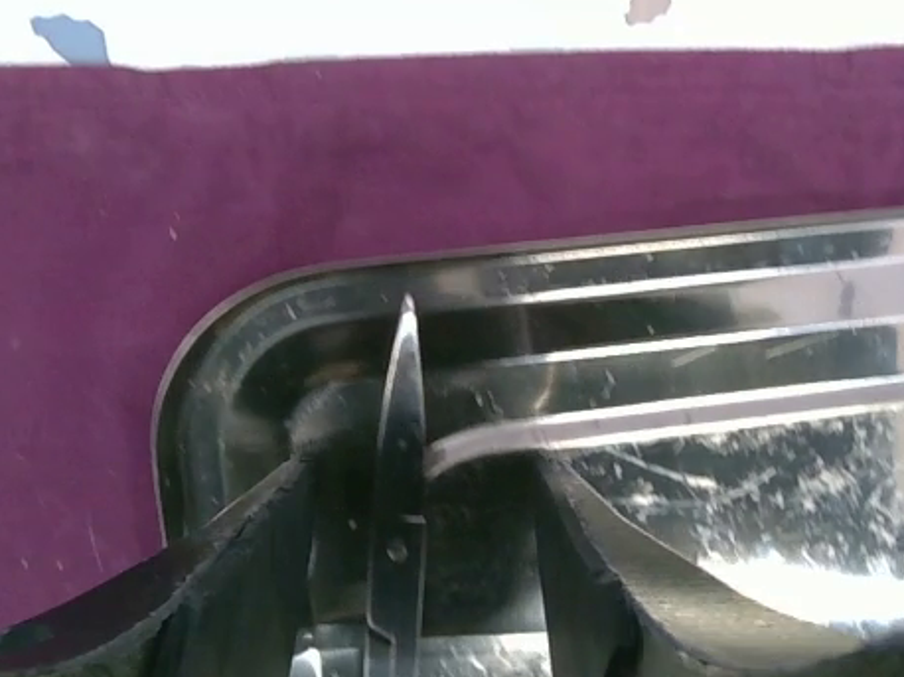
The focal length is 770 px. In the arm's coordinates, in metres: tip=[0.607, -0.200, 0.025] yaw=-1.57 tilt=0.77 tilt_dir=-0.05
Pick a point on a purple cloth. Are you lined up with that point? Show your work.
Purple cloth: pixel (34, 225)
Going straight down, the gripper lands at: (424, 466)
Offset right in the image ≈ -0.072 m
Offset up in the image ≈ 0.045 m
Image right, in the arm's axes = (cos(yaw), sin(yaw)) = (cos(-1.57), sin(-1.57)) = (0.001, -1.000)
Image up, in the arm's axes = (-sin(yaw), cos(yaw)) = (1.000, 0.001)
Move = offset right × image right + offset up × image up = -0.072 × (0.001, -1.000) + 0.045 × (1.000, 0.001) = (0.045, 0.072) m
Target = tip + move = (0.607, -0.200) + (0.045, 0.072) = (0.652, -0.128) m
Length of the move = √(0.045² + 0.072²) = 0.085 m
Lined up (within 0.02 m)? 0.085 ≥ 0.02, so no
